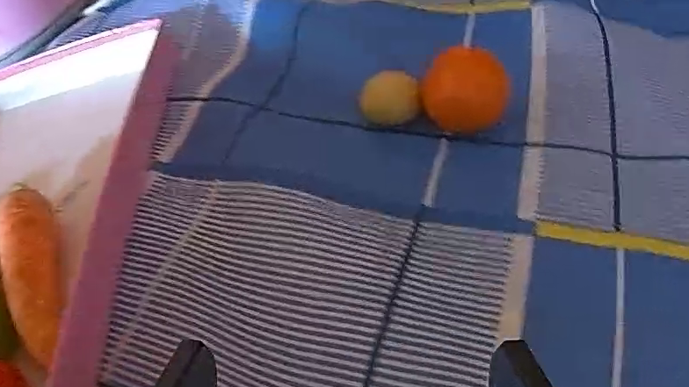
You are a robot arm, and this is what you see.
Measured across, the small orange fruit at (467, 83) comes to 4 cm.
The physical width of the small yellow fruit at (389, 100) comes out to 3 cm.
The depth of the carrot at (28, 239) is 19 cm.
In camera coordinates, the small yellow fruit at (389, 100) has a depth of 23 cm.
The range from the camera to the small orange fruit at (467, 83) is 22 cm.
